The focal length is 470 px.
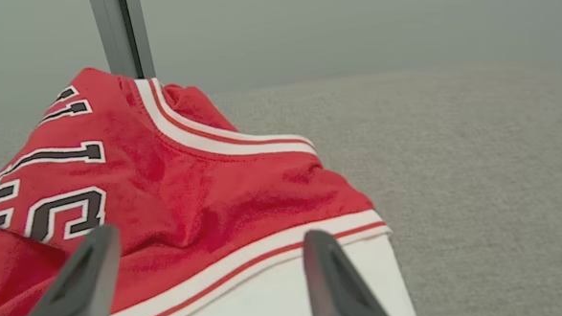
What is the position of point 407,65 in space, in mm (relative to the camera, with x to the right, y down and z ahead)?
(177, -130, 721)

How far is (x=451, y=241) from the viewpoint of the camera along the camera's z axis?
0.242 metres

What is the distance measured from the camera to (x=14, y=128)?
0.383 m

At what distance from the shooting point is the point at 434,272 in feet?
0.739

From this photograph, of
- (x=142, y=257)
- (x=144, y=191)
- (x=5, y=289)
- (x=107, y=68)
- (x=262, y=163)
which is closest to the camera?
(x=5, y=289)

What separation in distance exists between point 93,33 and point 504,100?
0.516 meters

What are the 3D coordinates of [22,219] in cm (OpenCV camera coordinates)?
(-11.6, 2.7, 19.5)

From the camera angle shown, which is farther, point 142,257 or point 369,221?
point 369,221

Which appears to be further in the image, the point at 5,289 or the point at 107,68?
the point at 107,68

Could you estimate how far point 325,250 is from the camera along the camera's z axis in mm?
101

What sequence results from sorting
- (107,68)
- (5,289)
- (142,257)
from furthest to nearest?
1. (107,68)
2. (142,257)
3. (5,289)

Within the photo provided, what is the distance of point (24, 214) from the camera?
19.7cm

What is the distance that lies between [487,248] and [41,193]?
0.705 ft

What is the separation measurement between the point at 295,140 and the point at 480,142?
0.402 feet

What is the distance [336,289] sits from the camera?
0.090 metres

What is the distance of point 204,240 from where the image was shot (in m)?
0.230

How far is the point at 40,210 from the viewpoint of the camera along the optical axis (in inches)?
7.87

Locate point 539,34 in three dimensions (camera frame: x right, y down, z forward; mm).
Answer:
(353, -167, 718)

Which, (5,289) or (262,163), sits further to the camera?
(262,163)

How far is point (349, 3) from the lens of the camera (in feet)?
2.189

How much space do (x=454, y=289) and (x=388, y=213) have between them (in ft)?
0.186

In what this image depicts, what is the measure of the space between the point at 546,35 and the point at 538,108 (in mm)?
427
